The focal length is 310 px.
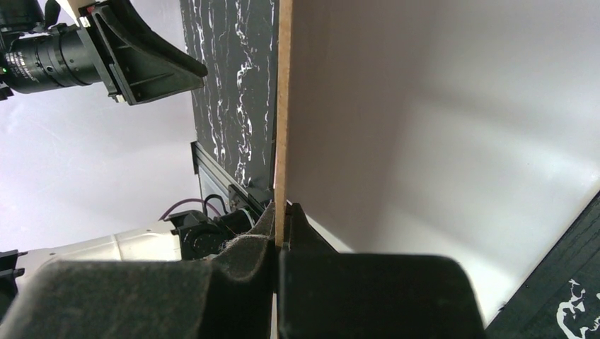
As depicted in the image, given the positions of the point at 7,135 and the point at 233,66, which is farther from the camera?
the point at 7,135

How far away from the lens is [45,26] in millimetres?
322

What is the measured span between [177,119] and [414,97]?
0.613 metres

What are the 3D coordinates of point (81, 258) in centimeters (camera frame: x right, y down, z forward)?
(-29.3, 11.5, 40.6)

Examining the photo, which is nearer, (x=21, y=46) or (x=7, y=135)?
(x=21, y=46)

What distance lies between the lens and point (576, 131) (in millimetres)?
169

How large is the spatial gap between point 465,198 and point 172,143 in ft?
2.216

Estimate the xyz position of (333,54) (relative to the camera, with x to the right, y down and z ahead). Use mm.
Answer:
(33, -117, 302)

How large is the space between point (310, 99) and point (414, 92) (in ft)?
0.444

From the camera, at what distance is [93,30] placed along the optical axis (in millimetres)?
303

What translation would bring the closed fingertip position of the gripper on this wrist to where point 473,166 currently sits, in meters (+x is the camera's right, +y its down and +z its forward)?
(0.133, -0.022, 0.071)

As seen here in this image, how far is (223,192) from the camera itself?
0.693 meters

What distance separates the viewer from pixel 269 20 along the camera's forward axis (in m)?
0.375

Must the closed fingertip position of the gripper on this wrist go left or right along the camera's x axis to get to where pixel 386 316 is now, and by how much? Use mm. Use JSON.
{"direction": "right", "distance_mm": 16}

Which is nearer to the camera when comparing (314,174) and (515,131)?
(515,131)

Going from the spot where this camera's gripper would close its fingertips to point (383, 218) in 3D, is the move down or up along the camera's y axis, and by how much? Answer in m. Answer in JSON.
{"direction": "down", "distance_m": 0.028}

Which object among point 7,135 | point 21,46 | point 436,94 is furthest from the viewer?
point 7,135

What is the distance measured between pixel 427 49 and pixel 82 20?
0.318 meters

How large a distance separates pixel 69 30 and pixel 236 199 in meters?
0.386

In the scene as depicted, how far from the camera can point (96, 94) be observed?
1.974 ft

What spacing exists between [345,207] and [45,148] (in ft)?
1.989

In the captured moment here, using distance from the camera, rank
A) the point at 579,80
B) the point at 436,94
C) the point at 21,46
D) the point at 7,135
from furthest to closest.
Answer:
the point at 7,135, the point at 21,46, the point at 436,94, the point at 579,80

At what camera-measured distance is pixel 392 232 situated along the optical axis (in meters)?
0.301

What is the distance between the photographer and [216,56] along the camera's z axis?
20.90 inches

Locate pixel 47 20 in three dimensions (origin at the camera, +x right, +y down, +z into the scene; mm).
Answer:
(-265, -160, 318)

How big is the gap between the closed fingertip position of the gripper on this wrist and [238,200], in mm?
482

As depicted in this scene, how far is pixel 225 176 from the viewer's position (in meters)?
0.659
